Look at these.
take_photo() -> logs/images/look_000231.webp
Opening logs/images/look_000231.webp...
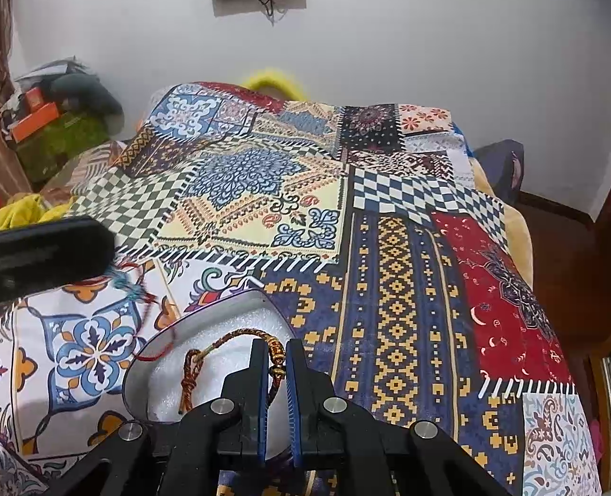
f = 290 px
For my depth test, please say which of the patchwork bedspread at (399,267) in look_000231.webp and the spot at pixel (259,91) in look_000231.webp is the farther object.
The spot at pixel (259,91) in look_000231.webp
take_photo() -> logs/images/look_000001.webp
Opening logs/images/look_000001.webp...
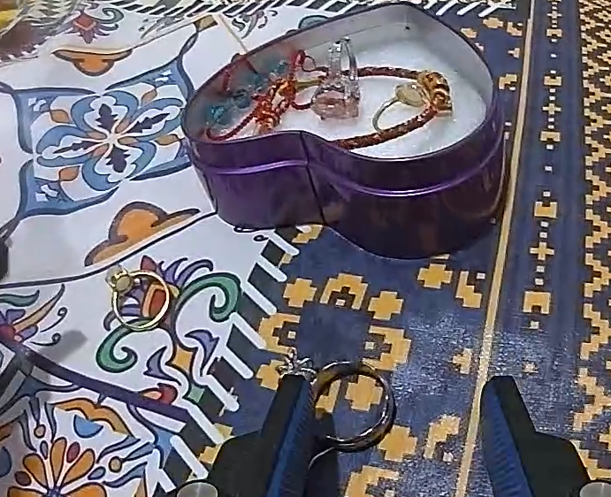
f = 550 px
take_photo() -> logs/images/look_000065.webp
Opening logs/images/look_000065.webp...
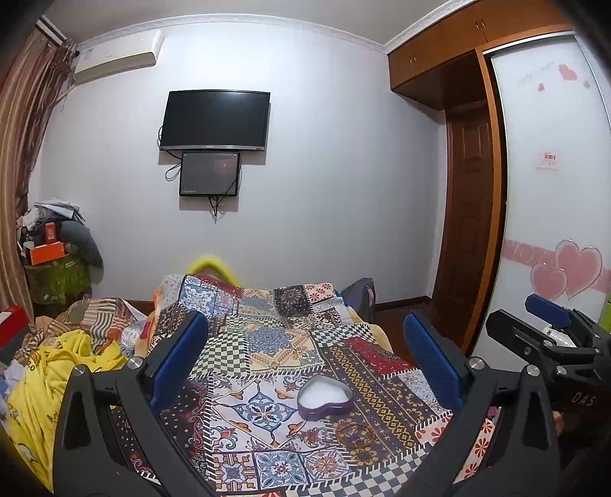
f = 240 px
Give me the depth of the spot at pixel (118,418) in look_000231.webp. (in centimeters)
About 12.9cm
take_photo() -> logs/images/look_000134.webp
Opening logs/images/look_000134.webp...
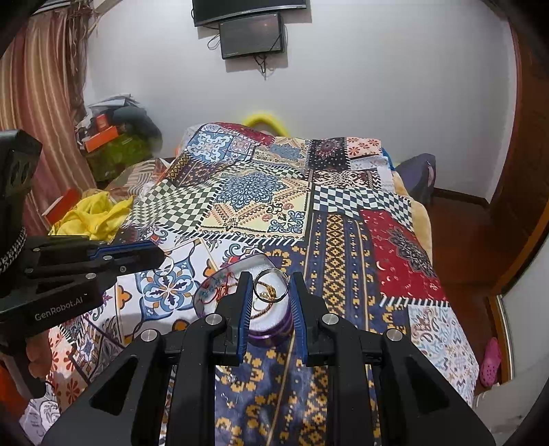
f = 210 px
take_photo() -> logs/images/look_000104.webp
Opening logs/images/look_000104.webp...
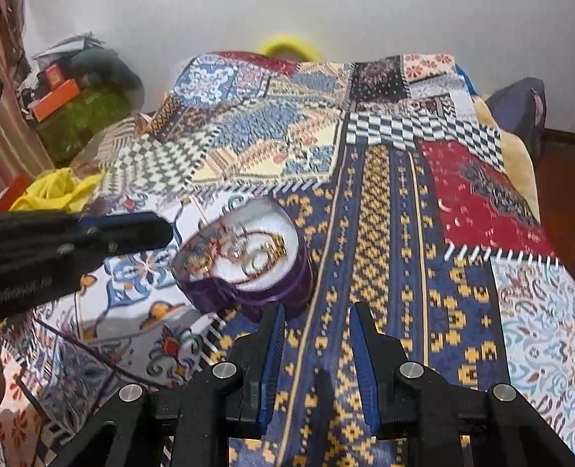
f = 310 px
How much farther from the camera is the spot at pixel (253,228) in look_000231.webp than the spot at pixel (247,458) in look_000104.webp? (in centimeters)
11.4cm
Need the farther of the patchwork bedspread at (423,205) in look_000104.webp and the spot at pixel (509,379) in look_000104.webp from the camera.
The patchwork bedspread at (423,205) in look_000104.webp
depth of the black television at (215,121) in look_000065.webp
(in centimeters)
About 130.6cm
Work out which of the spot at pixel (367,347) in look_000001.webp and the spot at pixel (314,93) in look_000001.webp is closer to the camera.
The spot at pixel (367,347) in look_000001.webp
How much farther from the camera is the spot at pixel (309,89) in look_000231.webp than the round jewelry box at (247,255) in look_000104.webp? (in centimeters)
101.0cm
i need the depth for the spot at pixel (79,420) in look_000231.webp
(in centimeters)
About 11.8cm
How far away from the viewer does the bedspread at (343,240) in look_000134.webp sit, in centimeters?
About 27.8cm
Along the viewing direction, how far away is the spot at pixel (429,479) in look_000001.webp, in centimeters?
About 11.4cm
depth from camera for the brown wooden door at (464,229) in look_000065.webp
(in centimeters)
About 177.2cm
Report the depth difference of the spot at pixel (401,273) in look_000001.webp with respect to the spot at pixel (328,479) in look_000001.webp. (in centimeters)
About 3.0cm
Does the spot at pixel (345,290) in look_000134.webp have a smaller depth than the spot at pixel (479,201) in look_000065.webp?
Yes
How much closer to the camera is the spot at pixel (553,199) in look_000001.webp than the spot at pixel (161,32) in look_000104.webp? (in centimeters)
114.3cm
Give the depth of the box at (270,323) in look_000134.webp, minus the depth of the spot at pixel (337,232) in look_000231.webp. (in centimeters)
-7.9cm
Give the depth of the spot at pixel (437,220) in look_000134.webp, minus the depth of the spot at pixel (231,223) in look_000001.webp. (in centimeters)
98.6cm
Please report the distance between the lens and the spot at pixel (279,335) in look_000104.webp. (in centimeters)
About 10.3cm
